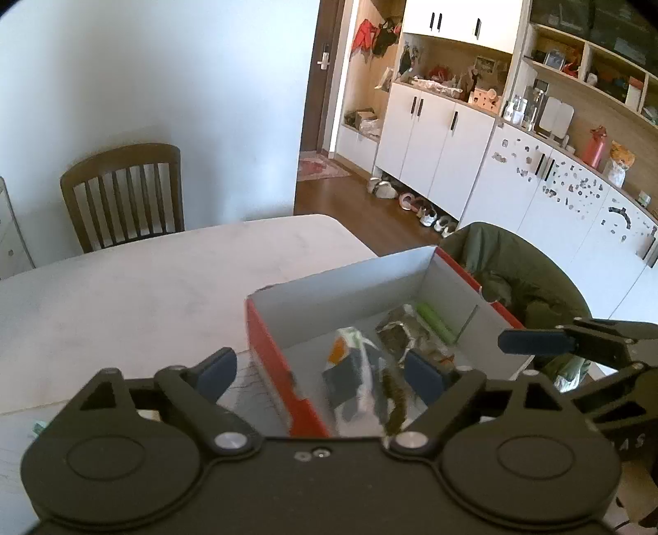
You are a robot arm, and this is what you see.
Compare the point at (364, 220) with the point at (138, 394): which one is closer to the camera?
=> the point at (138, 394)
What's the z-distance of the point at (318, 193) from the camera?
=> 241cm
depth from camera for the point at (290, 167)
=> 133cm
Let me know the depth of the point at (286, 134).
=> 121cm
